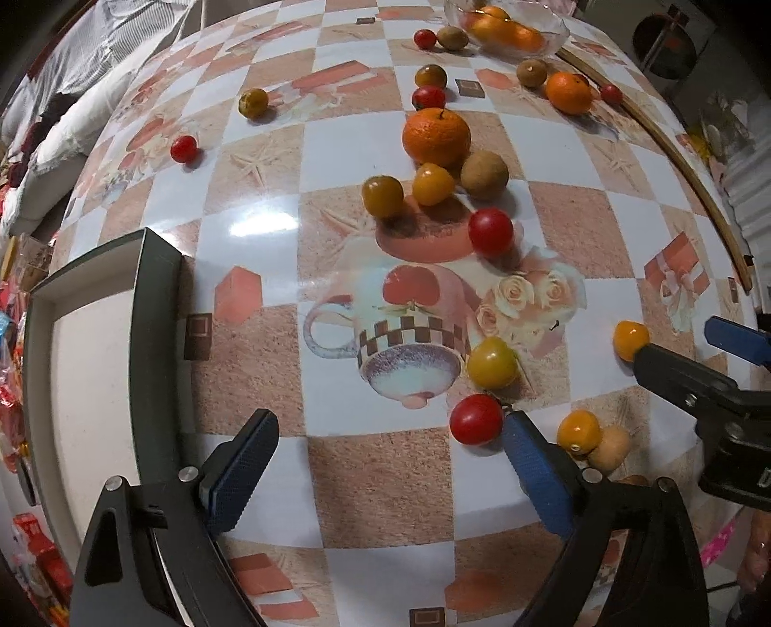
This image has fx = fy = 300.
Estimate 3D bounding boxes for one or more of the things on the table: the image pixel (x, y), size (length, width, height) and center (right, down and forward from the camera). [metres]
- red cherry tomato: [491, 230]; [0.021, 0.020, 0.019]; [0.050, -0.037, 0.134] m
- small orange fruit: [441, 137]; [0.033, 0.028, 0.029]; [0.026, -0.090, 0.141] m
- small orange fruit: [432, 184]; [0.019, 0.019, 0.018]; [0.024, -0.063, 0.141] m

